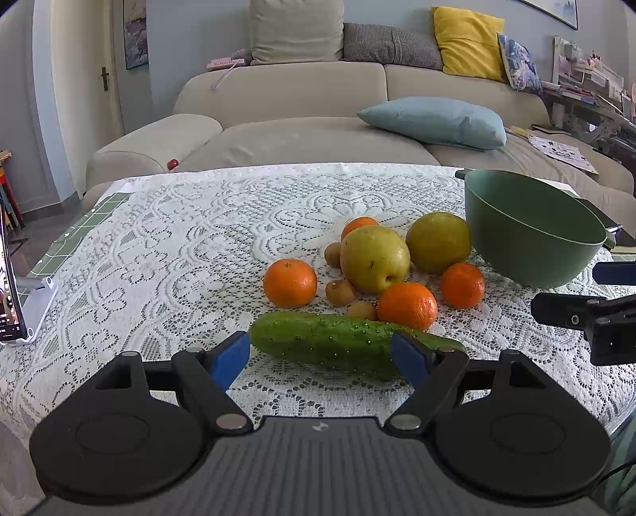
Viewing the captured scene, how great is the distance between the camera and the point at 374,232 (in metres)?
0.260

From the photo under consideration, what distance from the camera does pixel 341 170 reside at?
56.4cm

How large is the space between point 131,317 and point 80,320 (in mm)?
74

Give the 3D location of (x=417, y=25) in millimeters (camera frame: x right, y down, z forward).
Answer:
(503, -1231, 1085)

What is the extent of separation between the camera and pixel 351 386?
200mm

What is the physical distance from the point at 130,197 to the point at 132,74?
98.71 inches

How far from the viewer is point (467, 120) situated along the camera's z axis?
0.690 m

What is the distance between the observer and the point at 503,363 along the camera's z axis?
8.0 cm

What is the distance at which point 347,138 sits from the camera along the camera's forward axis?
75.8cm

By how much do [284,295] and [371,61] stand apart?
1.341 m

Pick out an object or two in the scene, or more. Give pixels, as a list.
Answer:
- lace-covered counter (158, 254)

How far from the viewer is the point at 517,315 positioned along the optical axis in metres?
0.243

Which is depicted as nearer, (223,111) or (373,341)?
(373,341)

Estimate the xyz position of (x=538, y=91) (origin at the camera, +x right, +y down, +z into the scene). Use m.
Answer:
(1.202, -0.954, 1.083)

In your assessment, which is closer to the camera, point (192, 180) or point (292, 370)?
point (292, 370)

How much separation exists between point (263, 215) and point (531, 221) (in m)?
0.398

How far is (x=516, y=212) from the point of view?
1.200ft

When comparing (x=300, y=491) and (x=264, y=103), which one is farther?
(x=264, y=103)
